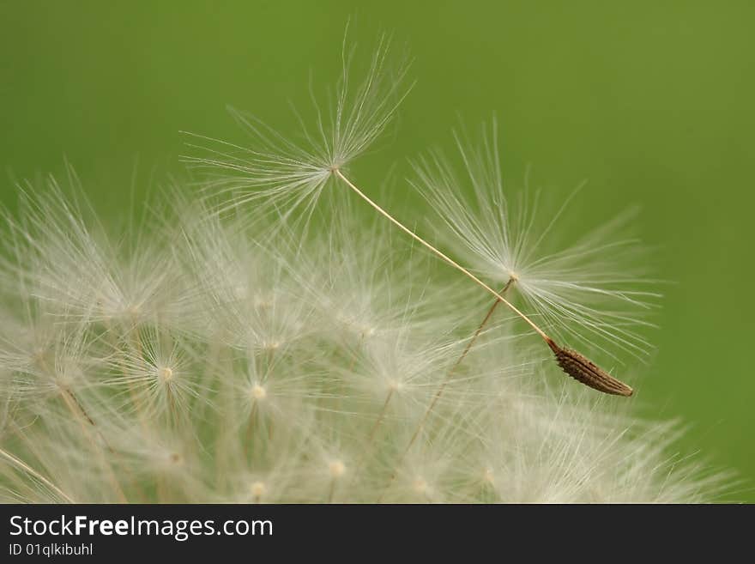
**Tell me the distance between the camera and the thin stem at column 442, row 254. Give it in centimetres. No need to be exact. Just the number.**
5

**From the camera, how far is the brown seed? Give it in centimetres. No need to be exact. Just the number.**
5

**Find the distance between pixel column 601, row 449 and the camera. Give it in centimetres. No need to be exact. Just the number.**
6

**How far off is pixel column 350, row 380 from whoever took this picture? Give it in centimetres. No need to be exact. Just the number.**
6

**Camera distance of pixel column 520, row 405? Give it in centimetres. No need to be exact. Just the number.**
6

